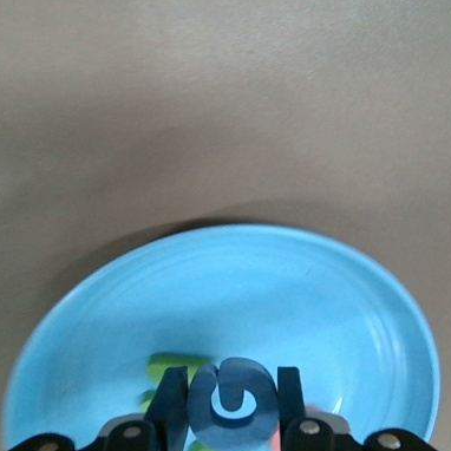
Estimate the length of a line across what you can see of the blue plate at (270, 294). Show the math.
Real size ≈ 17.2 cm
Edge pixels: (30, 338), (429, 329)
Apparent size = √((429 - 30)² + (338 - 329)²) = 399 px
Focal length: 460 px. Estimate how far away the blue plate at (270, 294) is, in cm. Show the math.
Distance = focal length · real size / apparent size = 460 · 17.2 / 399 = 19.8 cm
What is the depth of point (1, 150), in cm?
18.1
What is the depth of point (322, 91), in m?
0.193
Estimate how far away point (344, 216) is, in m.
0.213
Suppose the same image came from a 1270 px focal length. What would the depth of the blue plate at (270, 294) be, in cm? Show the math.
Distance = focal length · real size / apparent size = 1270 · 17.2 / 399 = 54.7 cm
